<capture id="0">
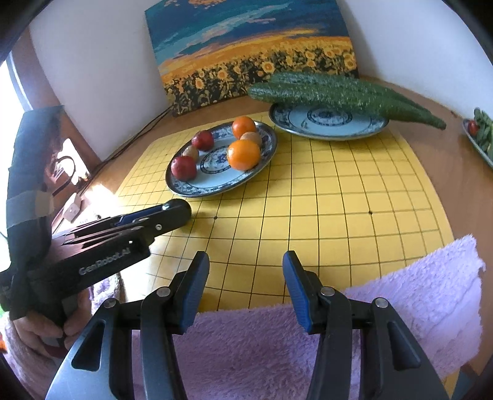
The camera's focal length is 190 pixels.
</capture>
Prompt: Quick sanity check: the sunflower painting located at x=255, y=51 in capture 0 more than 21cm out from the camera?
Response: Yes.

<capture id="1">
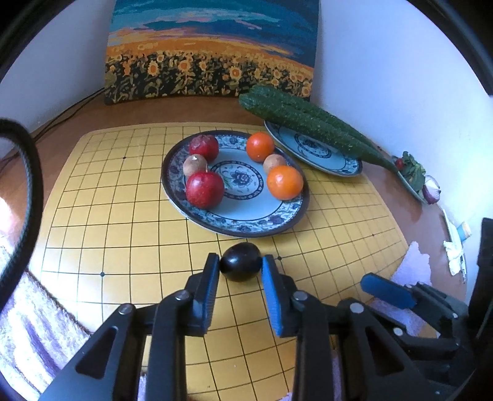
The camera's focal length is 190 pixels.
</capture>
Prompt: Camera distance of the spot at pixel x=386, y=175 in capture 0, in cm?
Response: It's 15.1cm away.

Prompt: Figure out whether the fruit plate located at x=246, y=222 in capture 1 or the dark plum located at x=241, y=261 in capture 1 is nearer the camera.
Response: The dark plum, by the look of it.

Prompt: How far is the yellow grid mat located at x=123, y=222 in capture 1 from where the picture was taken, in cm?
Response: Close to 13.8cm.

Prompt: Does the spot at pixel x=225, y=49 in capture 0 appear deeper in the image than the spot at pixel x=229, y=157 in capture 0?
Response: Yes.

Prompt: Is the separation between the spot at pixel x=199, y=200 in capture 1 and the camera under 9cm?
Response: No.

